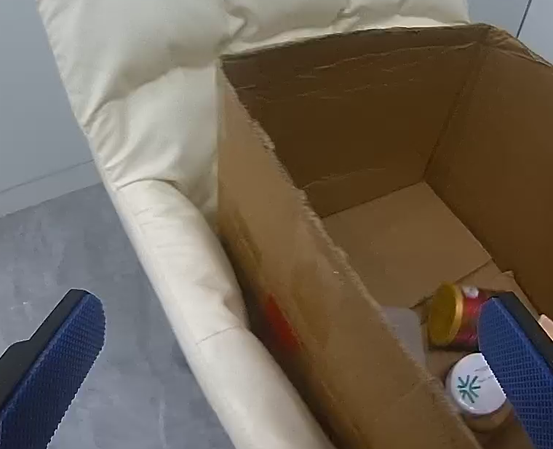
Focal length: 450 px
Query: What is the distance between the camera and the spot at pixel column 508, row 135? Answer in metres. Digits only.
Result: 0.38
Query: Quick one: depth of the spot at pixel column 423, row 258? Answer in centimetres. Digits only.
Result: 45
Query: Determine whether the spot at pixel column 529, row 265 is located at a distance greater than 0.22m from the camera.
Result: yes
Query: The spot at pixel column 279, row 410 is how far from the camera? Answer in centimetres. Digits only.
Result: 25
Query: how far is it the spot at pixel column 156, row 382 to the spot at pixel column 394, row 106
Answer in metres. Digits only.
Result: 0.64
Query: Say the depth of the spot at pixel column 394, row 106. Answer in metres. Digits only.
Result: 0.39
